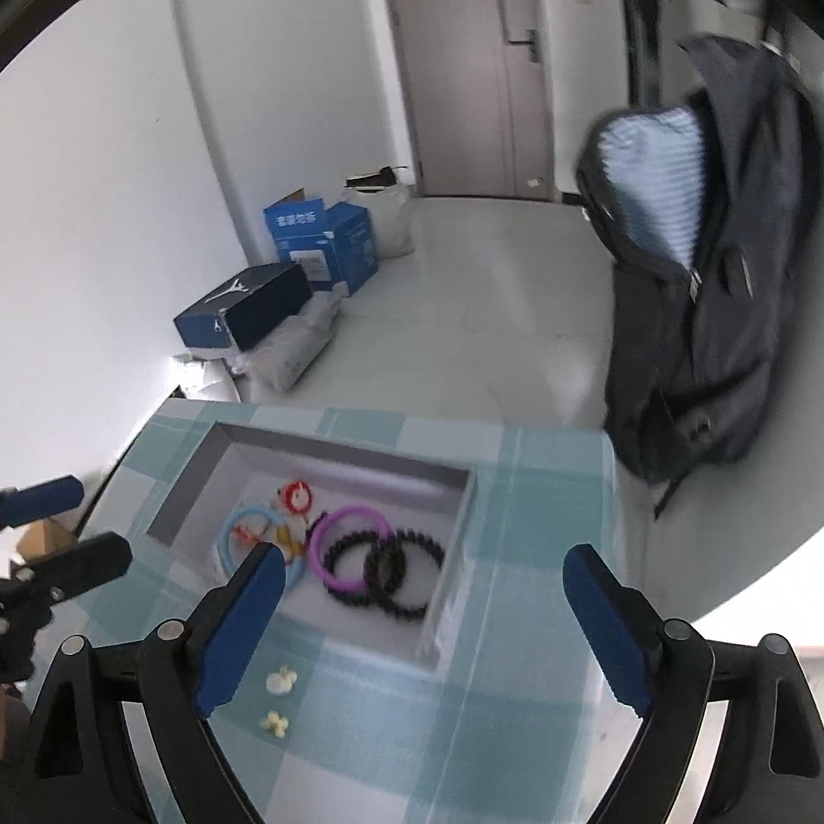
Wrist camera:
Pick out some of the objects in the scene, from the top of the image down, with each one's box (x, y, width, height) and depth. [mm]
white plastic bag: [344, 183, 70, 76], 1299 mm
blue cardboard box: [264, 190, 114, 104], 1162 mm
blue cardboard box: [174, 263, 138, 96], 875 mm
white plastic bag: [228, 284, 117, 108], 948 mm
gray open box: [148, 423, 326, 246], 262 mm
red hair tie: [280, 480, 32, 36], 252 mm
purple ring: [307, 505, 83, 87], 232 mm
light blue ring: [217, 505, 89, 86], 226 mm
black beaded bracelet: [364, 530, 81, 91], 201 mm
black beaded bracelet: [323, 530, 84, 77], 218 mm

